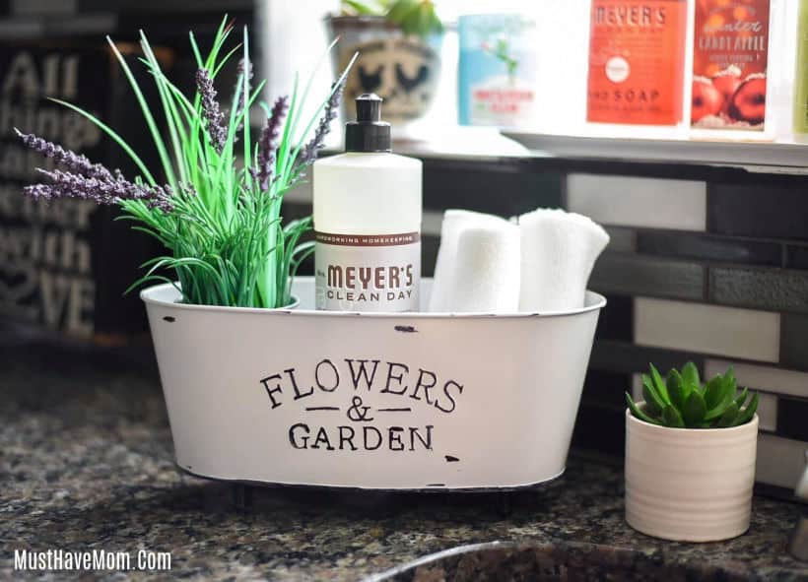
<question>What's the actual width across the green potted plant located at x=209, y=180?
Options: 23.0 in | 7.5 in | 13.1 in</question>
<answer>7.5 in</answer>
<question>In the real world, how wide is the folded white towel located at x=557, y=259?
Options: 1.8 in | 2.7 in</question>
<answer>1.8 in</answer>
<question>For a 2 in opening, is the black pump nozzle located at x=368, y=126 narrow enough?
Options: No | Yes</question>
<answer>Yes</answer>
<question>Estimate the soap dispenser bottle located at x=367, y=220's real width, not how big it looks in the image.
Options: 1.4 in | 2.5 in</question>
<answer>2.5 in</answer>
<question>What's the camera's distance to the black pump nozzle located at x=368, y=126?
Options: 80.4 in | 55.6 in | 38.4 in | 116.2 in</question>
<answer>38.4 in</answer>
